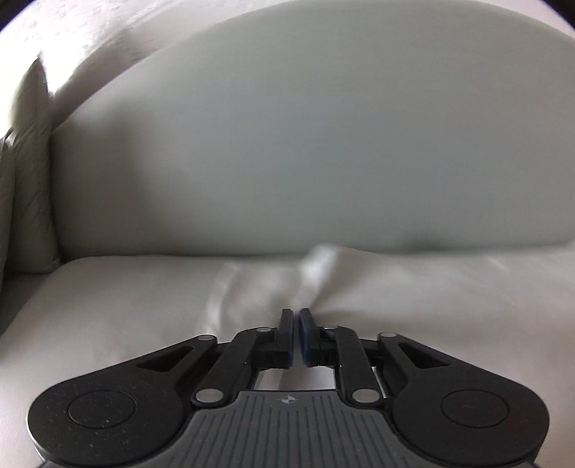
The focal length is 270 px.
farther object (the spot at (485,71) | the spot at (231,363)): the spot at (485,71)
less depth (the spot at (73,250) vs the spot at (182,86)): the spot at (182,86)
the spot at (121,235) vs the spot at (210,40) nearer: the spot at (210,40)
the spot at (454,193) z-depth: 21 cm
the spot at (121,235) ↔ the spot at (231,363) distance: 35 cm
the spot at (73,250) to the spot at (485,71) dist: 67 cm
